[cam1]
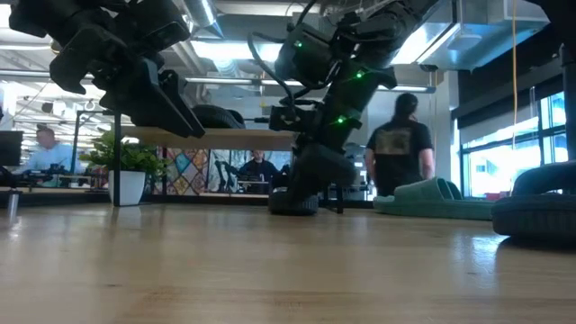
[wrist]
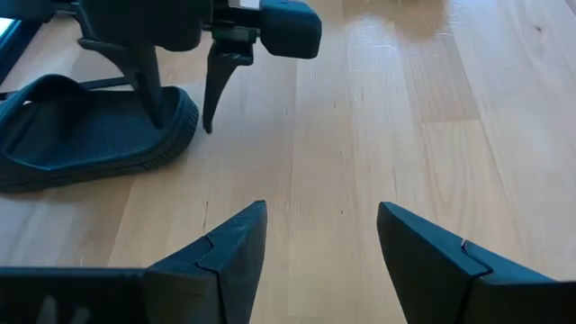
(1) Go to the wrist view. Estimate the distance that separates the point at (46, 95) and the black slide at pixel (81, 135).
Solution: The distance is about 5.5 cm.
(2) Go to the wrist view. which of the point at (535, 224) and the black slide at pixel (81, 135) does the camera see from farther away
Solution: The black slide at pixel (81, 135) is farther.
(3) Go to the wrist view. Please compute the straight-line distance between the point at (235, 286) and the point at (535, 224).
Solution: About 20.1 cm.
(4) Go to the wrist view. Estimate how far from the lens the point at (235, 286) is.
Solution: I'd estimate 7.1 cm.
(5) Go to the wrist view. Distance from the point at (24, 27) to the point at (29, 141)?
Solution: 27.0 cm
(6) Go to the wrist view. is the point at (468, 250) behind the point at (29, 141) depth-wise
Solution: No.
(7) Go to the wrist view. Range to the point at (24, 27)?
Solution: Maybe 41.0 cm.
